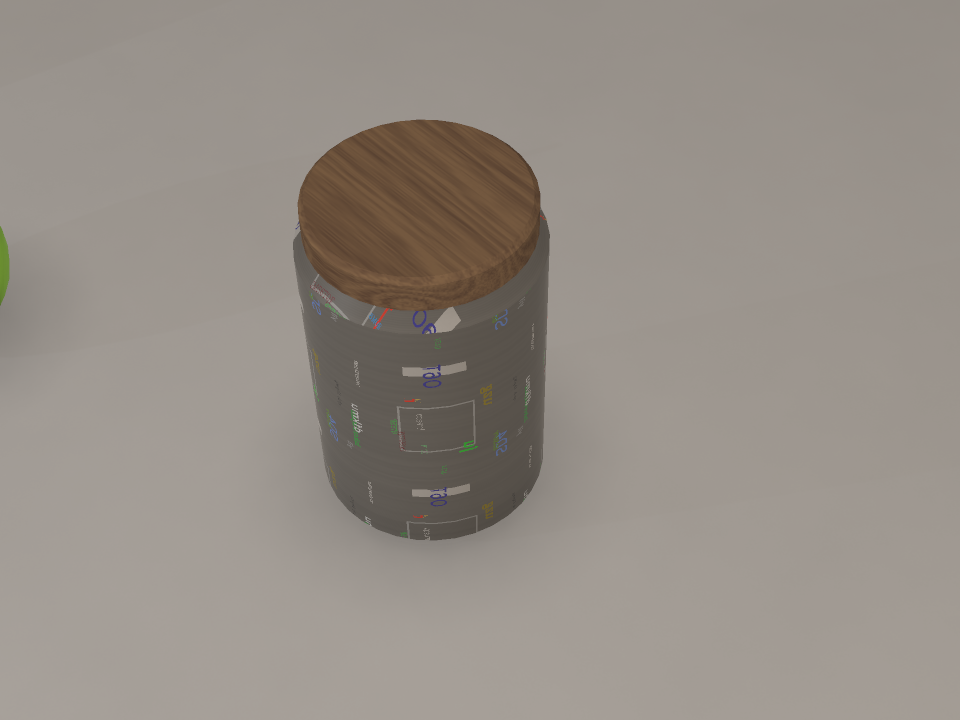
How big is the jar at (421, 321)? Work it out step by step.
Actual size ≈ 15.5 cm
Edge pixels: (421, 120), (421, 539)
Size in the image = 539 - 120 = 419 px
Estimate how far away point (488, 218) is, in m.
0.47
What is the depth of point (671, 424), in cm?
59.7
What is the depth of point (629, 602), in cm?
54.3
